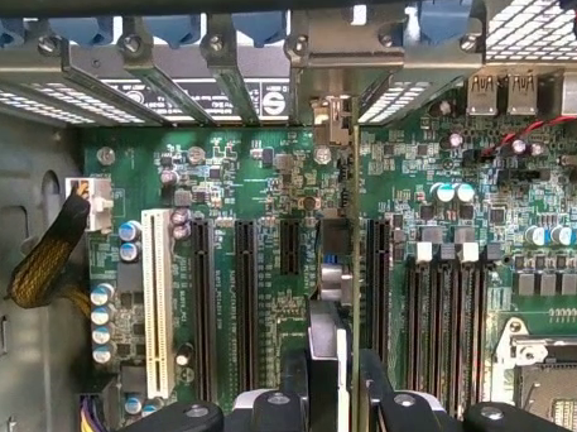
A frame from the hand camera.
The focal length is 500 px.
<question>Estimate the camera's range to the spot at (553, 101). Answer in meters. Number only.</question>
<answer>0.209</answer>
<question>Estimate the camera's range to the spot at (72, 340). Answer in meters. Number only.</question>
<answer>0.231</answer>
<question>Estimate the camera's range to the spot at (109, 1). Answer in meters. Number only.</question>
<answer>0.084</answer>
